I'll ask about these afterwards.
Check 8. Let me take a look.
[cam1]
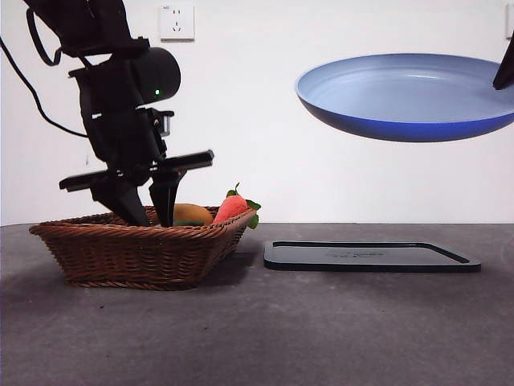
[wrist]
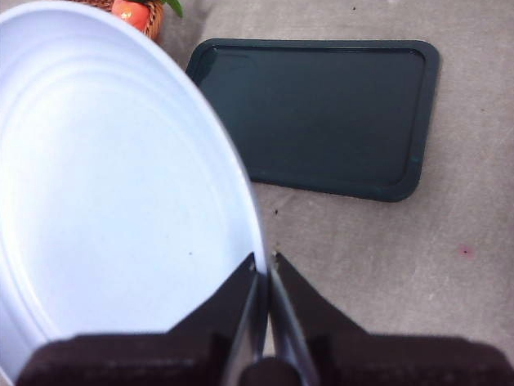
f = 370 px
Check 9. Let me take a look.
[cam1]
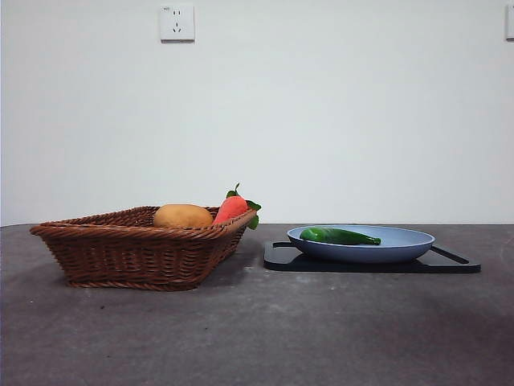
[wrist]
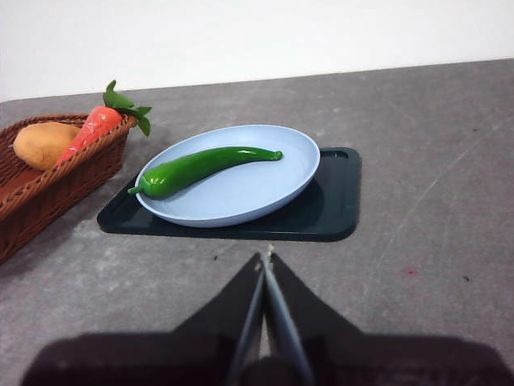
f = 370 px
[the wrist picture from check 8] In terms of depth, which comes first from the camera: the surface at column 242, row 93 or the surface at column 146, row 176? The surface at column 146, row 176
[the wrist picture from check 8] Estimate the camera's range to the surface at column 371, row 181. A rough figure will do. 326 mm
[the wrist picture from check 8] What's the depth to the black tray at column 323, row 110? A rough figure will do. 364 mm
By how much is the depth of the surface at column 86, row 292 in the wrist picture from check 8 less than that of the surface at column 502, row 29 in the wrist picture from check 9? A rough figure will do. 405 mm
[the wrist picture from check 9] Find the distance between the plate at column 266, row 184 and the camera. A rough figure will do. 396 mm
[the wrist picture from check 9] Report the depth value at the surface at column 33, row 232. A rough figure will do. 385 mm
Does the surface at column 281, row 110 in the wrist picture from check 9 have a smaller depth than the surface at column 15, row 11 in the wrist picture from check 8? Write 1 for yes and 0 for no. 0
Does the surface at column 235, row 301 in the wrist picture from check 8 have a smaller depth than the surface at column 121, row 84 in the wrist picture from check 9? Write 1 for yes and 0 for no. 1
